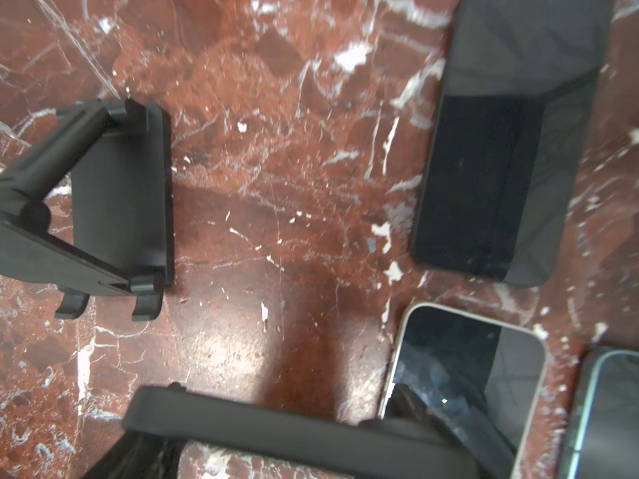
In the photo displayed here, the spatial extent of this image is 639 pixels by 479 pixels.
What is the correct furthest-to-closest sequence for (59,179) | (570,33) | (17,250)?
1. (570,33)
2. (59,179)
3. (17,250)

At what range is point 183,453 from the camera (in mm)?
172

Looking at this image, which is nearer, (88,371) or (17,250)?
(17,250)

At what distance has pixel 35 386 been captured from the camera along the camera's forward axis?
17.6 cm

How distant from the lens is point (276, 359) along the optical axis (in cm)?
17.0

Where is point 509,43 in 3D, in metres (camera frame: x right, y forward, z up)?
(0.098, 0.158, 0.097)

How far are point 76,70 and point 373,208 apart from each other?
0.749ft

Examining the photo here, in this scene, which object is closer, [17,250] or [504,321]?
[17,250]

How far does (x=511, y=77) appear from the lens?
6.25 inches

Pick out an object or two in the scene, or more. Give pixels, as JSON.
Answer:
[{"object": "phone", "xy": [284, 429]}]

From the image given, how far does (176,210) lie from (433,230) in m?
0.161

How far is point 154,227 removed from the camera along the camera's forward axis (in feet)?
0.544

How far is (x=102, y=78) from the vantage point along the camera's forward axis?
0.174 metres

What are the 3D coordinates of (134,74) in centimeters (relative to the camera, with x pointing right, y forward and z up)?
(-12.9, 17.3, 10.7)

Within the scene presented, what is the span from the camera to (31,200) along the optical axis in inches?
3.75

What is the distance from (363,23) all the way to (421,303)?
157 millimetres

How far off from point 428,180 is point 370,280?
6.2 cm

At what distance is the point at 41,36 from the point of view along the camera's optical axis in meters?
0.174
